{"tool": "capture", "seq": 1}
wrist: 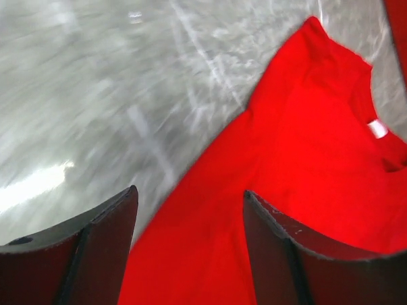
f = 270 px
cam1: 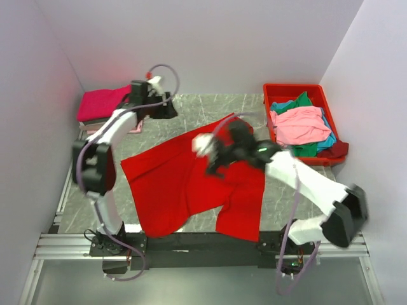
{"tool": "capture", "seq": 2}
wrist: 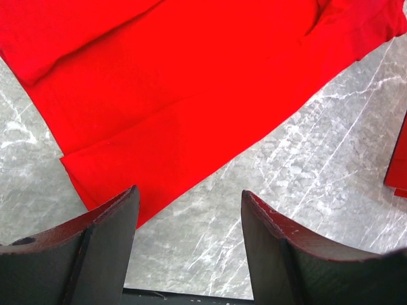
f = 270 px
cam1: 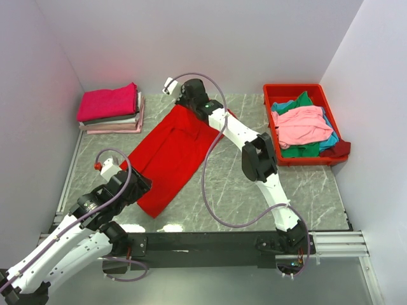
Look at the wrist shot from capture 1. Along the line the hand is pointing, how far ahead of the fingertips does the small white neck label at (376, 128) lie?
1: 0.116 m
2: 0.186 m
2: 0.186 m
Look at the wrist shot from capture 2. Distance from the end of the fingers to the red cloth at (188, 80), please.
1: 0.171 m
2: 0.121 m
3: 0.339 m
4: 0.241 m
1: 0.171 m
